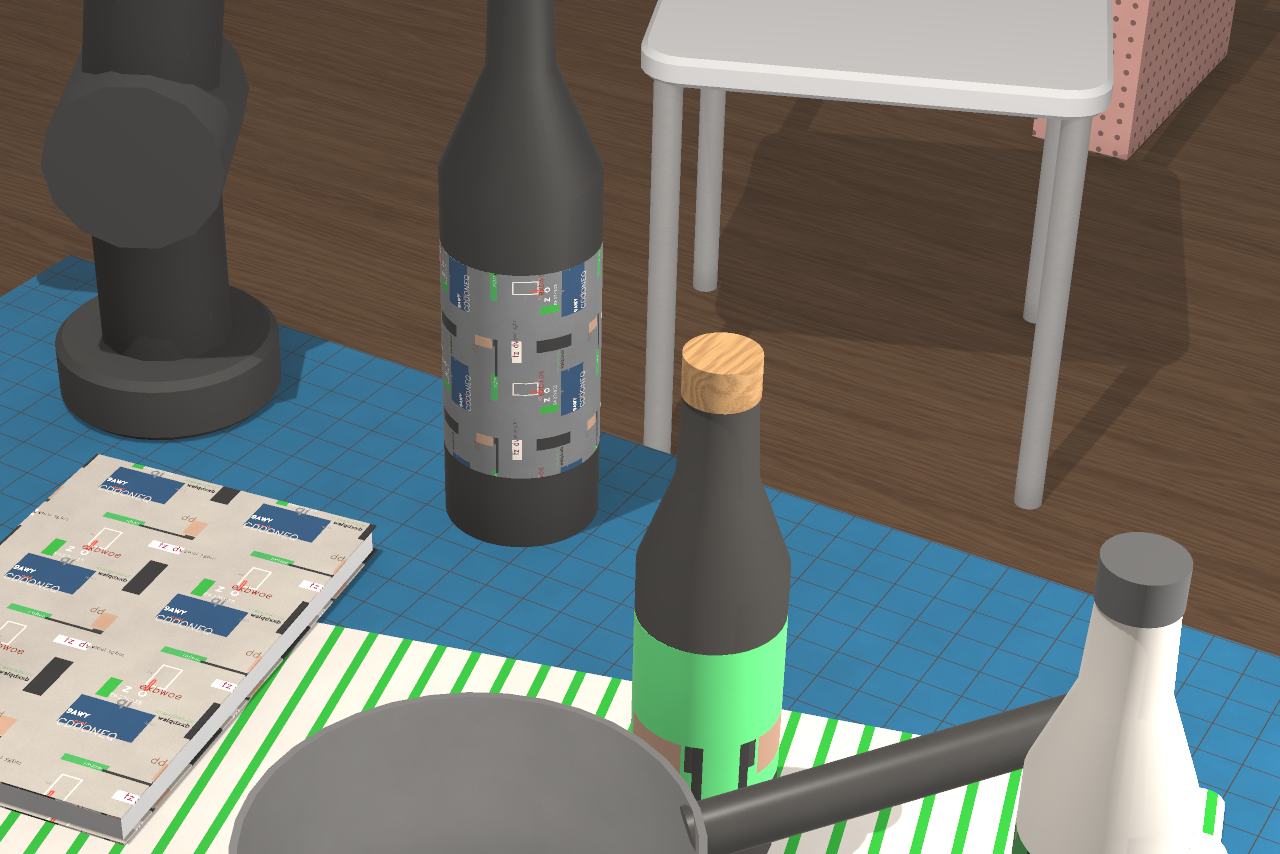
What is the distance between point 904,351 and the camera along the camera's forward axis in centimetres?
277.4

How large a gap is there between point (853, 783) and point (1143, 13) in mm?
2328

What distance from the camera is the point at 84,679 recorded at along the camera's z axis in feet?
3.57

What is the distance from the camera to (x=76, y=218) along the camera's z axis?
1220 mm

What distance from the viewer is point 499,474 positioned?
1.19m

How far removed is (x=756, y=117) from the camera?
3274mm

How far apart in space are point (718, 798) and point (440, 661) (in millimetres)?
252

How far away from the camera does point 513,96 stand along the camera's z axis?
43.39 inches

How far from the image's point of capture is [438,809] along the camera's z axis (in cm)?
98.3

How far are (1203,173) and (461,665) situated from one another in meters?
2.23

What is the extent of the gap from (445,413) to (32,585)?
209 mm

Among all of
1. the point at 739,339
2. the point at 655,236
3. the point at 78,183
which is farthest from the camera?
the point at 655,236

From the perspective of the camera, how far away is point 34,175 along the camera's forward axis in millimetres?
3086

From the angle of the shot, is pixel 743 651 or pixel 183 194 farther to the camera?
pixel 183 194

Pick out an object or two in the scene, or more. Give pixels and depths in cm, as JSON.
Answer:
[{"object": "bottle", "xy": [1118, 720], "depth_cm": 82.5}]

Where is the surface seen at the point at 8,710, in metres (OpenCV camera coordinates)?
(-0.271, 0.121, 1.070)

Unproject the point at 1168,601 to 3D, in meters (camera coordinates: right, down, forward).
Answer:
(0.170, 0.056, 0.801)

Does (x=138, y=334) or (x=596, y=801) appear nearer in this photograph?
(x=596, y=801)
